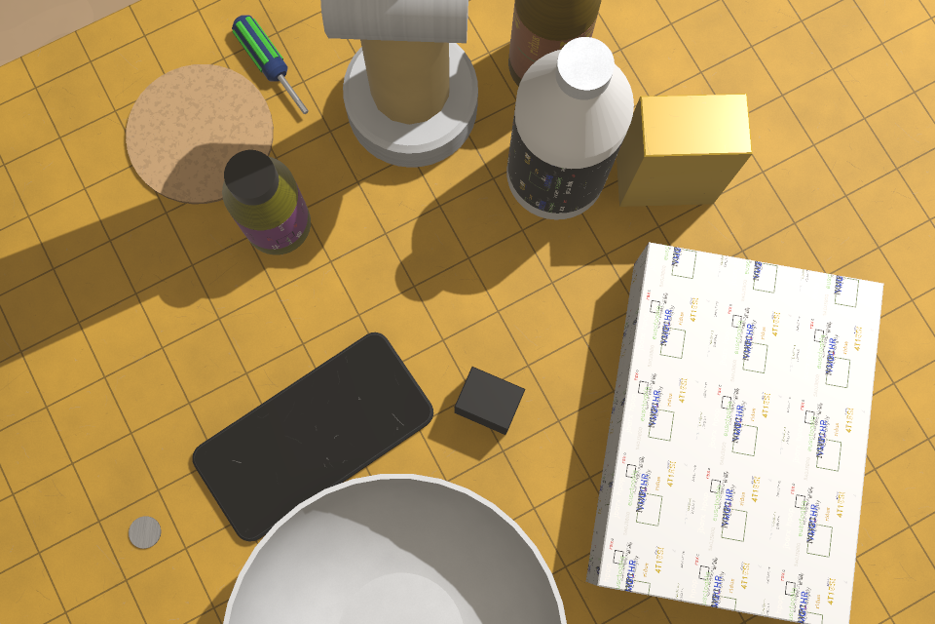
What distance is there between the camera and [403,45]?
0.588 metres

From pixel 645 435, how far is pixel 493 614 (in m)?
0.147

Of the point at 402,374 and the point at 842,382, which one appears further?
the point at 402,374

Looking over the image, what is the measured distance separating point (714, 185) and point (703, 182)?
11 mm

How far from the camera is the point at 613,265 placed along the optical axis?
0.719 m

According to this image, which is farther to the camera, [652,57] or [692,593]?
[652,57]

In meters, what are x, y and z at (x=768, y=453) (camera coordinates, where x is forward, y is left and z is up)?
(0.637, -0.179, -0.084)

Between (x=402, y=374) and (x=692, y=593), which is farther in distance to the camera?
(x=402, y=374)

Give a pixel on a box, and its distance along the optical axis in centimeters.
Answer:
[683,149], 63.1 centimeters

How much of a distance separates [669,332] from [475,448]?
14.6 cm

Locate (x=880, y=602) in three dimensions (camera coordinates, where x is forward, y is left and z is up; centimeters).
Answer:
(67.6, -26.1, -18.3)

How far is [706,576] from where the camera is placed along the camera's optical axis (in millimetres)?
622

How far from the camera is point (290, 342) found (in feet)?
2.316

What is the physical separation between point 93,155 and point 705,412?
0.441m

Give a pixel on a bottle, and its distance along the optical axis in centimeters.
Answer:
(265, 202), 63.6 centimeters

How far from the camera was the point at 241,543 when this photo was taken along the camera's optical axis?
680 millimetres

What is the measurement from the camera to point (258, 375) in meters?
0.701

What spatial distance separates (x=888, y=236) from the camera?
725mm

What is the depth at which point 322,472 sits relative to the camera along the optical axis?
0.681 meters
